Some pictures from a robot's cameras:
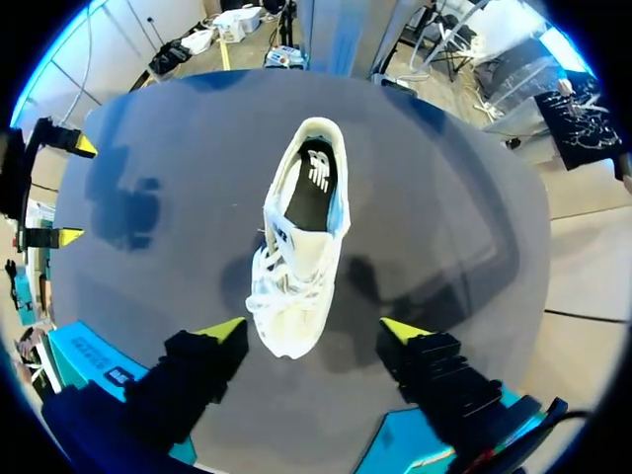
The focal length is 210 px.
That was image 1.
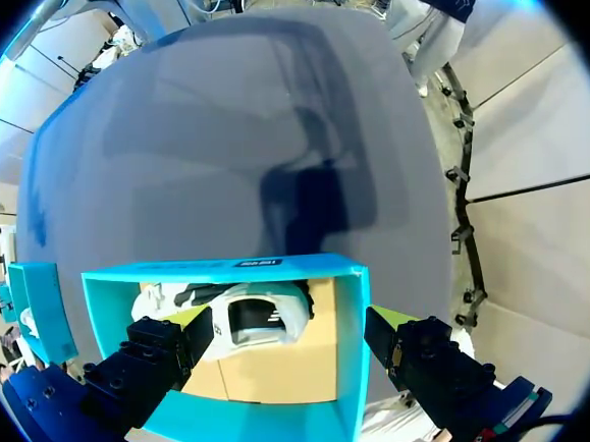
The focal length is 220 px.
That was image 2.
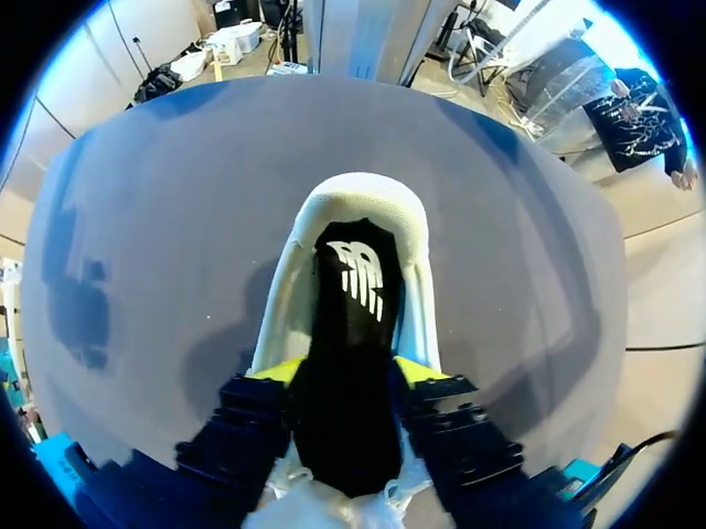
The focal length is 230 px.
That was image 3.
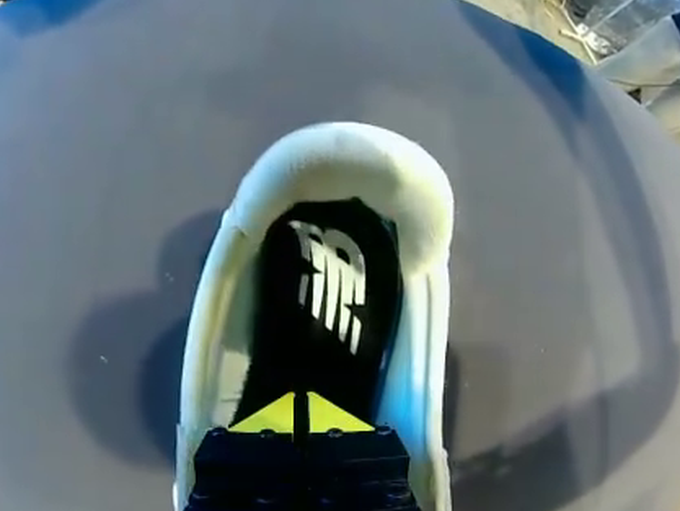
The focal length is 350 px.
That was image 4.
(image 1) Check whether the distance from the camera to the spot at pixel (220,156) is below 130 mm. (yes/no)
No.
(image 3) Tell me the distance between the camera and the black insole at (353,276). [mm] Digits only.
133
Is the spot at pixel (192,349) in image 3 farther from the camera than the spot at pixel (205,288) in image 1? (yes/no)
No.
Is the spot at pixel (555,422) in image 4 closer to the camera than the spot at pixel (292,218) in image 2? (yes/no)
Yes.
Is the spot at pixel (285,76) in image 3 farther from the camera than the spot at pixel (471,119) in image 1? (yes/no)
No.
